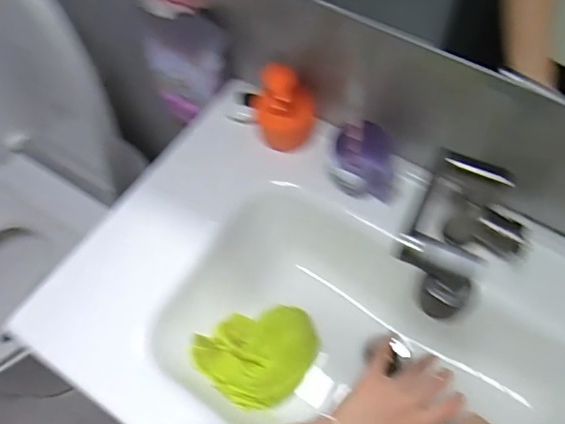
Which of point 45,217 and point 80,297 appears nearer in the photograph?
point 80,297

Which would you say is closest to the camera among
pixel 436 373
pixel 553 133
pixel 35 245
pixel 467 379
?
pixel 436 373

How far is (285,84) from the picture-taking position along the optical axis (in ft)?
2.032

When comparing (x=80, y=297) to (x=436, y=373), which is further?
(x=80, y=297)

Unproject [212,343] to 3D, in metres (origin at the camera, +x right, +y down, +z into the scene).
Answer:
(-0.094, 0.176, 0.674)

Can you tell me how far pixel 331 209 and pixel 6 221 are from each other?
84.0 cm

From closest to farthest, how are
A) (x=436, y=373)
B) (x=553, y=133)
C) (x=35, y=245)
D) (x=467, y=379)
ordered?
(x=436, y=373)
(x=553, y=133)
(x=467, y=379)
(x=35, y=245)

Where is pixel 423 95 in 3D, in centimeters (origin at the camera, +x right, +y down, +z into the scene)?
(18.5, -15.3, 65.5)

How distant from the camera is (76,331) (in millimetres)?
645

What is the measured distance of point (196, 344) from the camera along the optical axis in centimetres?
66.5

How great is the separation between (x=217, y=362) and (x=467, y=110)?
1.521ft

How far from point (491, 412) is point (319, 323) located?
0.850 ft

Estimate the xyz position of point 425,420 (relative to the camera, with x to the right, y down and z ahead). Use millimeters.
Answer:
(139, 203, 487)

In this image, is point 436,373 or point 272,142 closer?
point 436,373

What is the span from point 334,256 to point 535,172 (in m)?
0.299

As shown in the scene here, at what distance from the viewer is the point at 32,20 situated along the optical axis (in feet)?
2.702

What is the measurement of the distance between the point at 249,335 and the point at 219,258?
112mm

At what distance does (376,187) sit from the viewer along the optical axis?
2.211ft

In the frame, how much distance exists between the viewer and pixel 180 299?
2.188ft

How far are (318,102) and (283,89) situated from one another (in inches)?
3.75

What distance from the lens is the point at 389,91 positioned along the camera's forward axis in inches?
26.07

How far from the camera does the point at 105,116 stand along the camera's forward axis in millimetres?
917

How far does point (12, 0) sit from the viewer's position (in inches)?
31.42
